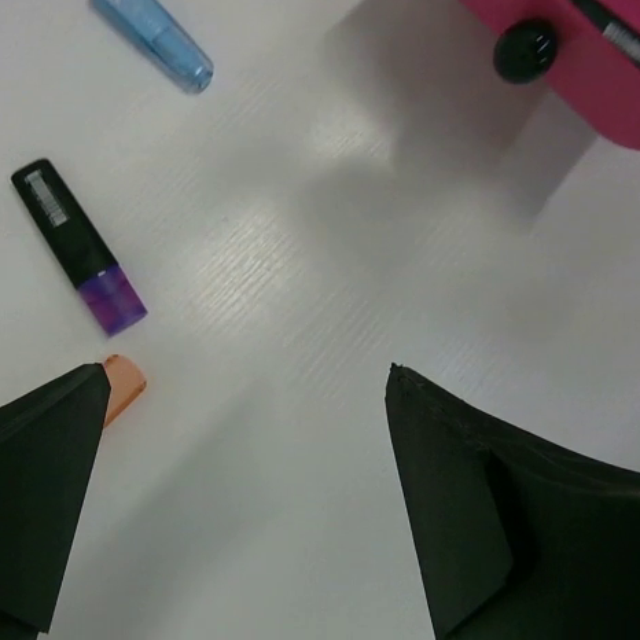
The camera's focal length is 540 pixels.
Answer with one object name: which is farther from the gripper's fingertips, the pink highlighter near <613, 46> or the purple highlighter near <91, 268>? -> pink highlighter
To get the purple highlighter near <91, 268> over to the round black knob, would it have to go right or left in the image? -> right
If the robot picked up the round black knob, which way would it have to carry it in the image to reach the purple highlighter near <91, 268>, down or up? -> down
